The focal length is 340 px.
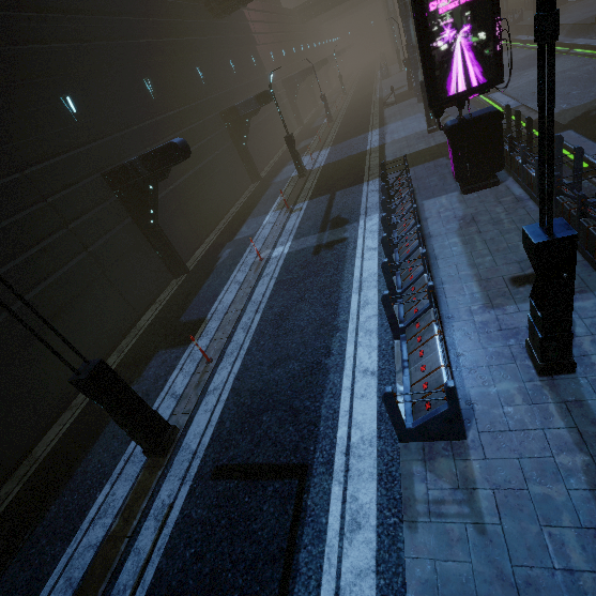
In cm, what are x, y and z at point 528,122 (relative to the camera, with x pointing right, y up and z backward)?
(756, 577, -1107)

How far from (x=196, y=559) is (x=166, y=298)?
10335 mm

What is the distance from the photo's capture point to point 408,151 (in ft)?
56.0

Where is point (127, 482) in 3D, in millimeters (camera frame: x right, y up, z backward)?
(-3502, -3790, -7148)

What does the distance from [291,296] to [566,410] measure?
23.0 feet

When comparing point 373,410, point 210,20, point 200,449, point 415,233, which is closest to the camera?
point 373,410

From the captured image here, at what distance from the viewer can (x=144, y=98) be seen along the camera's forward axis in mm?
16263

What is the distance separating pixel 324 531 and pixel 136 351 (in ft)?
28.9

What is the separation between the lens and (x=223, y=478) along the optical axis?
20.7 ft

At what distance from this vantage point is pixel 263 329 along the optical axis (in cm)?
960

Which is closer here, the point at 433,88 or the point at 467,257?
the point at 467,257

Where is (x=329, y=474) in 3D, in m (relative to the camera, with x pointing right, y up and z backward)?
(0.51, -2.87, -5.58)

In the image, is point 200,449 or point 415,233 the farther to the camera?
point 415,233

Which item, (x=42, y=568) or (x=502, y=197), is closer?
(x=42, y=568)

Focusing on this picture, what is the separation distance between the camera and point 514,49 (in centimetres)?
3270

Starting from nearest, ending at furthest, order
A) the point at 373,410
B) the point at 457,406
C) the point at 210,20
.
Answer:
the point at 457,406
the point at 373,410
the point at 210,20

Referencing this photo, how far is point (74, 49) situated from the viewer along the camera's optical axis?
12.9 meters

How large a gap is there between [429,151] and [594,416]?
14.2 meters

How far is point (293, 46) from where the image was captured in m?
44.9

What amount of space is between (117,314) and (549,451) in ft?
42.4

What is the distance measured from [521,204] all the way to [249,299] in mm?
8507

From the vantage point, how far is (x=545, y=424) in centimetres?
491

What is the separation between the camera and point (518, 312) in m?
6.64
